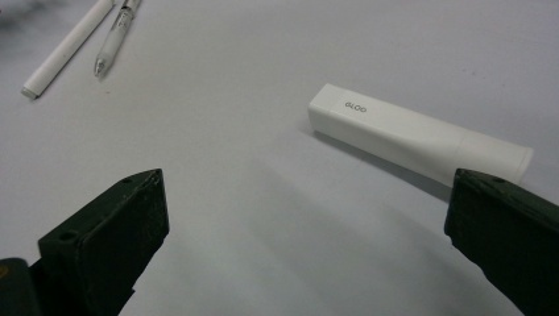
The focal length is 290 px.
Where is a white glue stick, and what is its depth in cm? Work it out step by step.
Location: (415, 134)
Opposite edges: (408, 169), (425, 115)
Apparent size = √((425 - 408)² + (169 - 115)²) = 57 px
True size ≈ 2.4 cm
Distance from the camera = focal length × true size / apparent size = 290 × 2.4 / 57 = 12.2 cm
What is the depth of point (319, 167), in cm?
14.3
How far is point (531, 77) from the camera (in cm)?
14.4
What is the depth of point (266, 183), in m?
0.145
